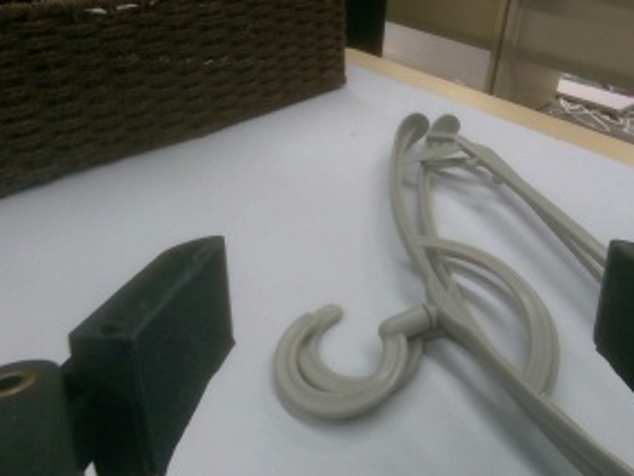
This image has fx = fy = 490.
the surface at (555, 272) camera depth: 0.290 metres.
the surface at (328, 234) observed depth: 0.327 metres.
closest to lens, the surface at (332, 81) or the surface at (308, 167): The surface at (308, 167).
